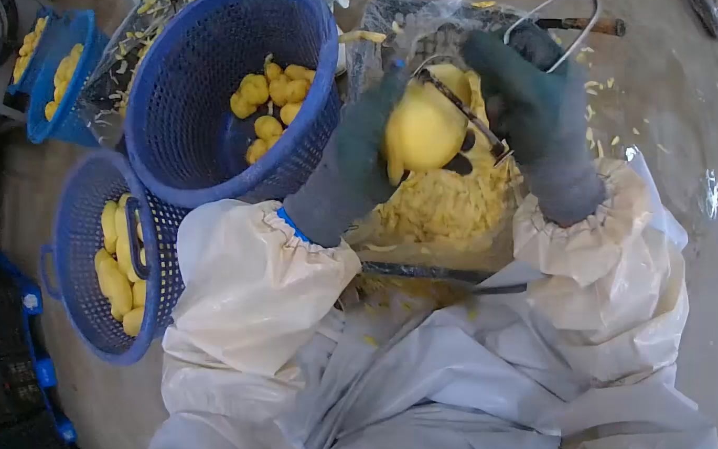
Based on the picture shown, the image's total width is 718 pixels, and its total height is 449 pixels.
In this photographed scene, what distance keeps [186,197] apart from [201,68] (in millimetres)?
395

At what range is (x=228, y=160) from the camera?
2.719 feet

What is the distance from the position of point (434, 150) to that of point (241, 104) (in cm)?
69.9

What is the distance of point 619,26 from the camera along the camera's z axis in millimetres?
271

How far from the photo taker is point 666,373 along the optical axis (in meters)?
0.160

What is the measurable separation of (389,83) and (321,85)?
10.35 inches

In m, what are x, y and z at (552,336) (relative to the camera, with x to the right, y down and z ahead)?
(0.203, 0.128, 0.288)

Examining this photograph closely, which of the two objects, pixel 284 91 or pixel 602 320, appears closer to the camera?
pixel 602 320

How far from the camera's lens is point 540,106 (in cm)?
16.5

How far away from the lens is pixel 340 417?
1.153ft

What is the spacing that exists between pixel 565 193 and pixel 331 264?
0.180 m

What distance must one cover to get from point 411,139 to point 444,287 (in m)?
0.420

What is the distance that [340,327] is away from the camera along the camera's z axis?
39.3cm

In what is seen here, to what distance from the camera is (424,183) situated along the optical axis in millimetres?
662

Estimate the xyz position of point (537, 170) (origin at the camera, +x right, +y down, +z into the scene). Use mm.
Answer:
(124, -37, 198)

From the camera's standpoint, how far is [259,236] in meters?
0.234

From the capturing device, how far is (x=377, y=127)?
8.67 inches

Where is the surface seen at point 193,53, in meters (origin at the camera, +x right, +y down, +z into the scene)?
(-0.399, -0.375, 0.594)

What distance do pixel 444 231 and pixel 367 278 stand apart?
0.684 ft
